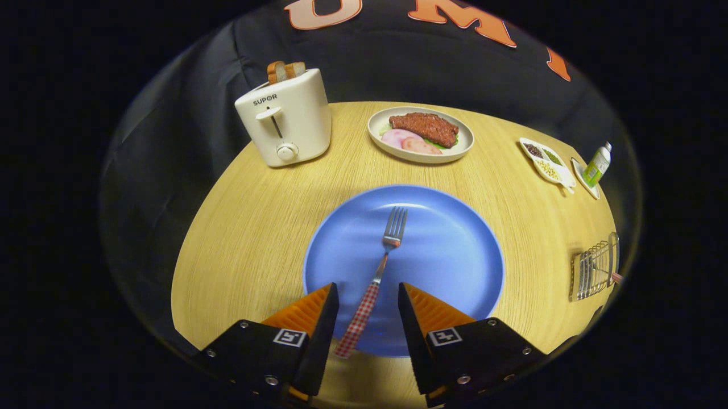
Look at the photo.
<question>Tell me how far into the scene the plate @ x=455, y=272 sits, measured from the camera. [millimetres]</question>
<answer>Approximately 179 millimetres.</answer>
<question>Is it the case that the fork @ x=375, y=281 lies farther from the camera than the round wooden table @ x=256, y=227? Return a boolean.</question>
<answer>False</answer>
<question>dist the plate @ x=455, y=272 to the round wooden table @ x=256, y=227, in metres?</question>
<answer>Approximately 0.272 metres.</answer>
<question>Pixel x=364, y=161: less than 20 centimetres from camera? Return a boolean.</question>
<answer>False</answer>
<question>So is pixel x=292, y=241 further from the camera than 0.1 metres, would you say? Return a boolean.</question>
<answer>True</answer>
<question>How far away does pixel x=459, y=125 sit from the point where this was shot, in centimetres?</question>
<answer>Approximately 32.8 centimetres.</answer>
